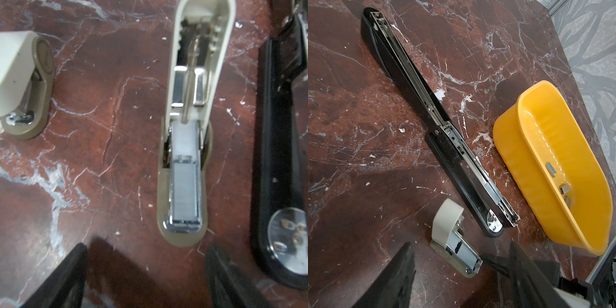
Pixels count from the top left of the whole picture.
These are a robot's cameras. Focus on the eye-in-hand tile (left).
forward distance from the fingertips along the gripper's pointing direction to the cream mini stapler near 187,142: 2.7 cm
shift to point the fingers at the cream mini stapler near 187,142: 2.5 cm to the right; 4.6 cm up
